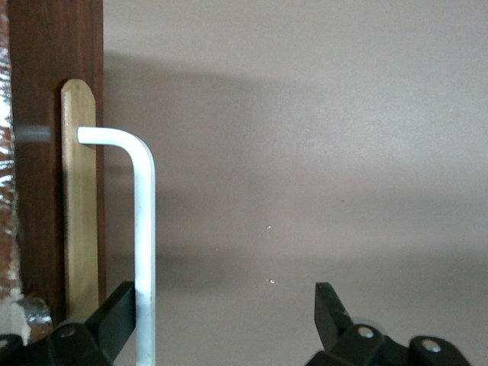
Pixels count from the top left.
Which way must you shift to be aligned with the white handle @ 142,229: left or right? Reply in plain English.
I'd say left.

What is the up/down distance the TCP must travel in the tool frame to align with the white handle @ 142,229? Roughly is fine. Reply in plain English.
Approximately 5 cm up.

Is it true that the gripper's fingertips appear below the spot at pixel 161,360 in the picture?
No.

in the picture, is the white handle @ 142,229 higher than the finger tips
Yes.

